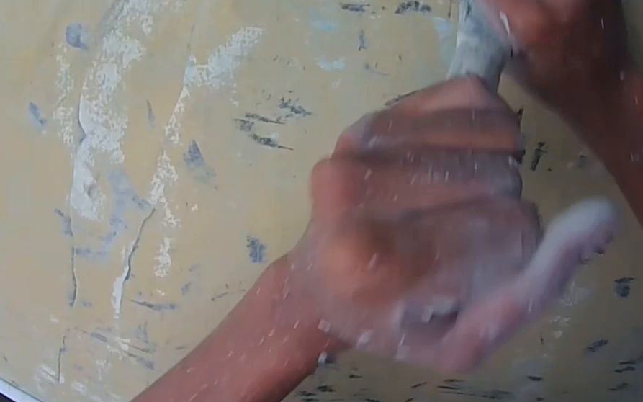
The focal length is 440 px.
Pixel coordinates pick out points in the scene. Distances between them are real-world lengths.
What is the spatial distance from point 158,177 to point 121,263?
8.6 centimetres

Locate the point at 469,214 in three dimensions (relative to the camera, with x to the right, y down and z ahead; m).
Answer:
(0.040, 0.004, 0.117)

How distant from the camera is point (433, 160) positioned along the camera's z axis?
12.6cm

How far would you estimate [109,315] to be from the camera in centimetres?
35.6

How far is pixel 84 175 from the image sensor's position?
31.0 centimetres

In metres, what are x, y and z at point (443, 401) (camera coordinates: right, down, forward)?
(0.114, 0.181, 0.365)

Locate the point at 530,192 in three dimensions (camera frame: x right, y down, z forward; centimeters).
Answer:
(15.2, -0.6, 29.7)

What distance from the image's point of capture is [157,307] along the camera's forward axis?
0.348m

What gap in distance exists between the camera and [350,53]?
0.272 m

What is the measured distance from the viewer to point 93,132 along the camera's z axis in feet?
0.980

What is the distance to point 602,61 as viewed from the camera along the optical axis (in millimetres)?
183

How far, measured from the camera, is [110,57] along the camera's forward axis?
278 mm

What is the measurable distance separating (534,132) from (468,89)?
0.166 m

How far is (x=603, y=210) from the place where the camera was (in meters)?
0.295
